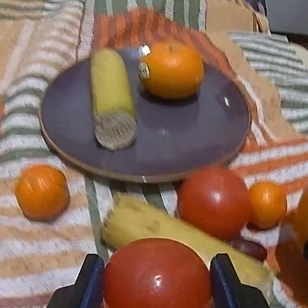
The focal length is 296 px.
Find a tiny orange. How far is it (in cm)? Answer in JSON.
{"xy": [267, 205], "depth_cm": 19.3}
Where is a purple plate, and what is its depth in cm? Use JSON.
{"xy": [182, 146], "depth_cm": 24.5}
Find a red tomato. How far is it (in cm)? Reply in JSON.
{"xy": [157, 293], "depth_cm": 10.0}
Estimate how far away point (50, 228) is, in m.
0.185
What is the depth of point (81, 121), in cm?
24.2
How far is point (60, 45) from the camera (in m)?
0.301
